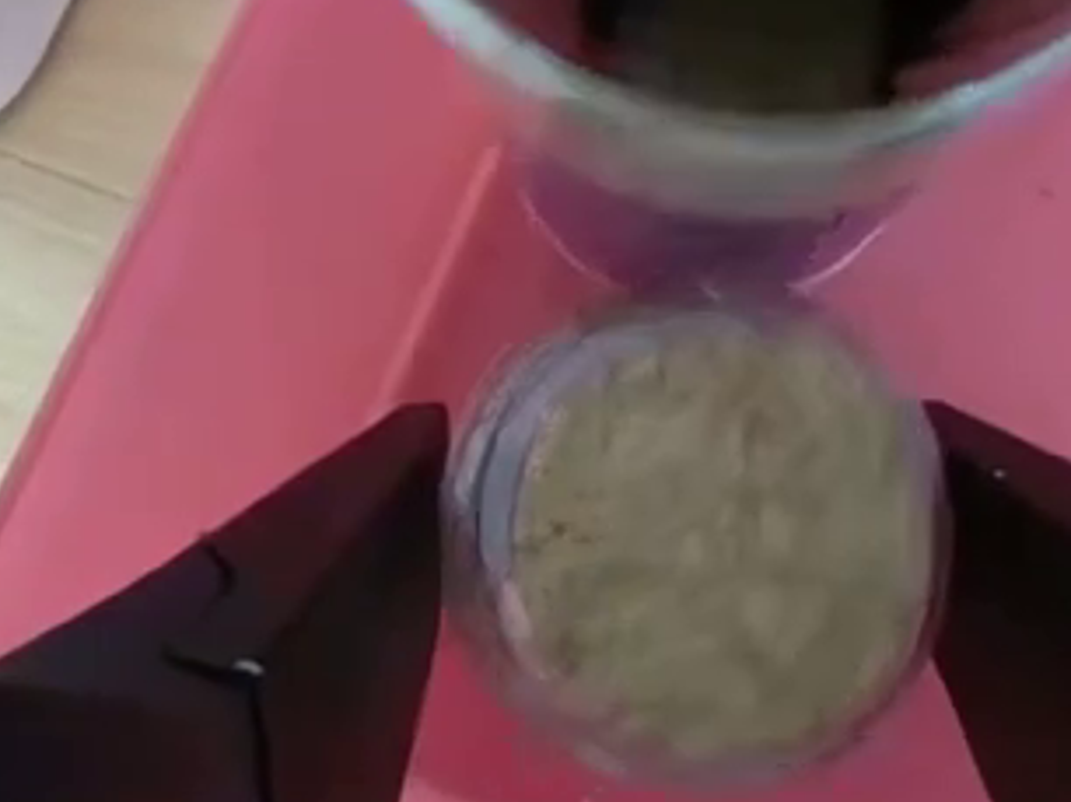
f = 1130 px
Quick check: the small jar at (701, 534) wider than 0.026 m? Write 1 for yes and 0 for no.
1

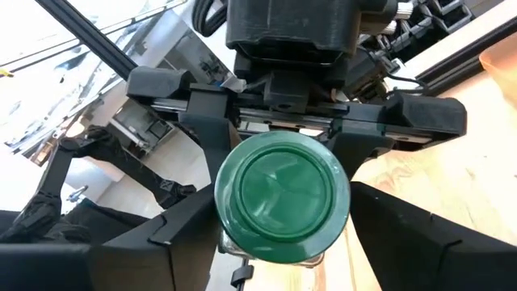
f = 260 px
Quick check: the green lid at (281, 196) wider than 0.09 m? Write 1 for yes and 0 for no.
0

